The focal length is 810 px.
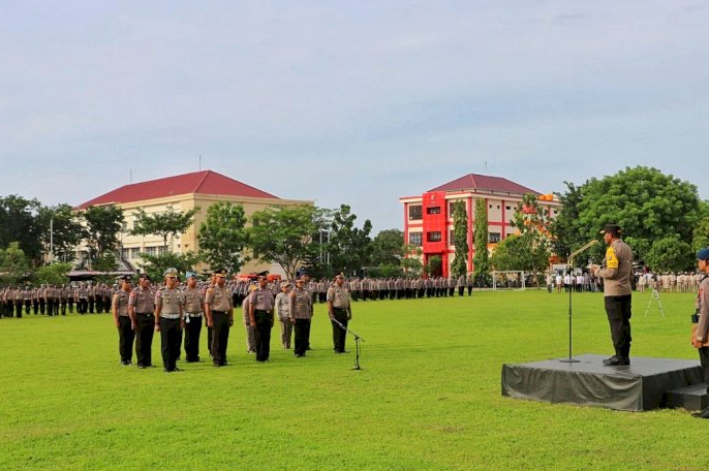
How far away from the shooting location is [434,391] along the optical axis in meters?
10.9

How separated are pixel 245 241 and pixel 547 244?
2653 centimetres

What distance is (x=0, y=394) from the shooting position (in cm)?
1152

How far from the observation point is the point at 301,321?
16.5 meters

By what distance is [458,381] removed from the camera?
38.7ft

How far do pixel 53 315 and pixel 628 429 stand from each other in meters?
32.9

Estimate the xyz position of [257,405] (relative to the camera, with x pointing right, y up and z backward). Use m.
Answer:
(-1.21, -2.13, -10.16)

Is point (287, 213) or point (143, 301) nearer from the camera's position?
point (143, 301)

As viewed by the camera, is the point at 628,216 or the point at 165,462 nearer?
the point at 165,462

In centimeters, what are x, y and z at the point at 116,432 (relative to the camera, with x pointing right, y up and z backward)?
(-251, -207, -854)

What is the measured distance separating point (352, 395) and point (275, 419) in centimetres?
191

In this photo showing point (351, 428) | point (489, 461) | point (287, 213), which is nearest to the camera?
point (489, 461)

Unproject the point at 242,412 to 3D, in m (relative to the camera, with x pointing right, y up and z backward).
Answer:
(-1.33, -2.11, -9.63)

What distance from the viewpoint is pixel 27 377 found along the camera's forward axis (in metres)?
13.4

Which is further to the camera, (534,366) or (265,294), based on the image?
(265,294)

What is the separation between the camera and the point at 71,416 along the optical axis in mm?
9549

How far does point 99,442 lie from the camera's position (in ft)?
26.5

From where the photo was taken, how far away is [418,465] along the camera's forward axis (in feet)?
22.8

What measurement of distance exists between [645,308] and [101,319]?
2126cm

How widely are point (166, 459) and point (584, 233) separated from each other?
2415 inches

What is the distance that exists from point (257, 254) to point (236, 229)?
8.79ft

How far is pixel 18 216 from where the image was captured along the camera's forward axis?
72.5 meters

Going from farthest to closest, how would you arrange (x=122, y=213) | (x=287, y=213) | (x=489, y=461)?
(x=122, y=213), (x=287, y=213), (x=489, y=461)
